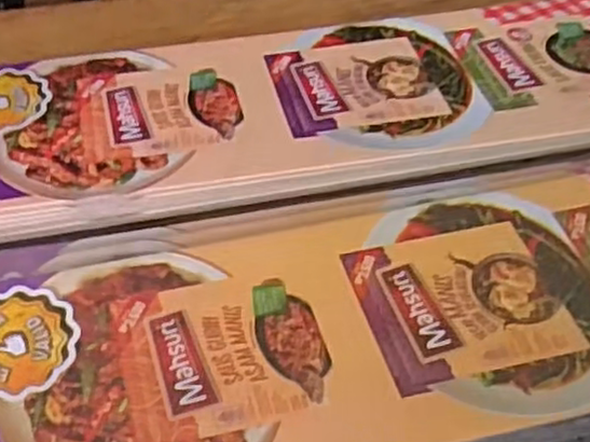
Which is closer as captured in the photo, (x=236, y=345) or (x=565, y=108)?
(x=236, y=345)

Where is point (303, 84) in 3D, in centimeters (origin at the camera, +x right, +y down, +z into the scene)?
(0.4, -7.6, 43.0)

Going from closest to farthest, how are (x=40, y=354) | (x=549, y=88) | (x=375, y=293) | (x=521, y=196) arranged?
1. (x=40, y=354)
2. (x=375, y=293)
3. (x=521, y=196)
4. (x=549, y=88)

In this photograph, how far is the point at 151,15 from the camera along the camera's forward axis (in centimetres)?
51.2

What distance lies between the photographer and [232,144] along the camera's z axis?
39.4 cm

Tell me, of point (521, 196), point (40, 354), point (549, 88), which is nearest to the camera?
point (40, 354)

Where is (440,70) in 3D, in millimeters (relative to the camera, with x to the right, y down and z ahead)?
(81, -85, 444)

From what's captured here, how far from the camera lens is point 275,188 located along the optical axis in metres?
0.38

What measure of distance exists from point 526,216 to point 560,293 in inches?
1.84

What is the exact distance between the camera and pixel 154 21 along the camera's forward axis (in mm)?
508

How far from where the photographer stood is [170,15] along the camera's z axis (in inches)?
20.16

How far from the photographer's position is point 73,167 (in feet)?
1.23

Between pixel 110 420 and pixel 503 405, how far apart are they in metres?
0.16

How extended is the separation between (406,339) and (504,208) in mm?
96

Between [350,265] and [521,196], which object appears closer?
[350,265]

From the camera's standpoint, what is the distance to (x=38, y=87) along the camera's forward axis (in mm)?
418

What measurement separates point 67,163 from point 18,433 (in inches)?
5.80

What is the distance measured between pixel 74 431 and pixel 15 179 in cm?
14.1

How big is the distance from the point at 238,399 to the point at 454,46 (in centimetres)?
26.1

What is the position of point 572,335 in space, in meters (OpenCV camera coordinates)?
(0.118, 0.050, 0.338)

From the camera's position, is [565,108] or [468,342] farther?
[565,108]

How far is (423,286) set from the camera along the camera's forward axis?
0.35 meters

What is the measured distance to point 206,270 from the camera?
347 millimetres
